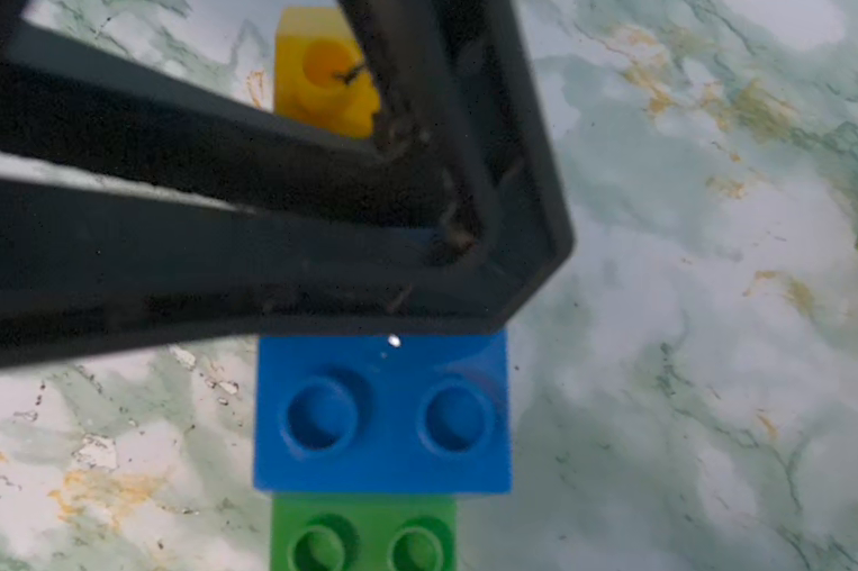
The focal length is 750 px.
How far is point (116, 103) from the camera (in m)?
0.084
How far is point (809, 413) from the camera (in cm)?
23.3
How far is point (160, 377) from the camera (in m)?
0.225
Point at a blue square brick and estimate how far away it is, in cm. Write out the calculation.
Position in the image: (377, 414)
Edges: (257, 417), (507, 413)
Size in pixels = √((507 − 257)² + (417 − 413)²) = 250 px
Physical size ≈ 3.1 cm
Depth = focal length × physical size / size in pixels = 750 × 3.1 / 250 = 9.3 cm
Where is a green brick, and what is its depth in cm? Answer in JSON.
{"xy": [362, 554], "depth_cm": 10.4}
